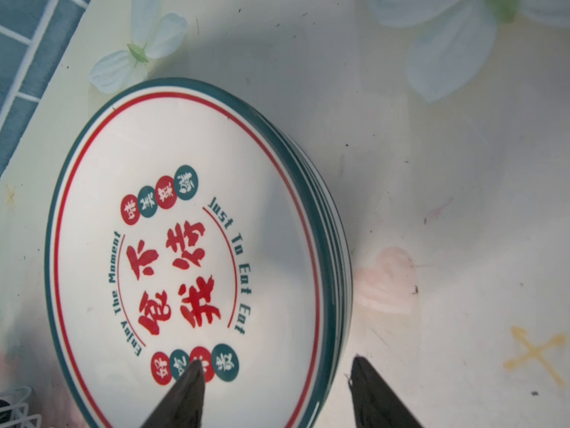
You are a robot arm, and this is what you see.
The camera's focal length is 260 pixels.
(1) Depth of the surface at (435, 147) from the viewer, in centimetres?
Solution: 13.4 cm
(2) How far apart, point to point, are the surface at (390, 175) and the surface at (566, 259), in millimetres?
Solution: 79 mm
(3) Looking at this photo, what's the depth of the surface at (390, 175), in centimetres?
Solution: 14.1 cm
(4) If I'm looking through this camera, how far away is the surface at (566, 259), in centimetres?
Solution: 11.4 cm
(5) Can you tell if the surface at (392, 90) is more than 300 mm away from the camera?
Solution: no
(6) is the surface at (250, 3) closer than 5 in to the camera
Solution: no
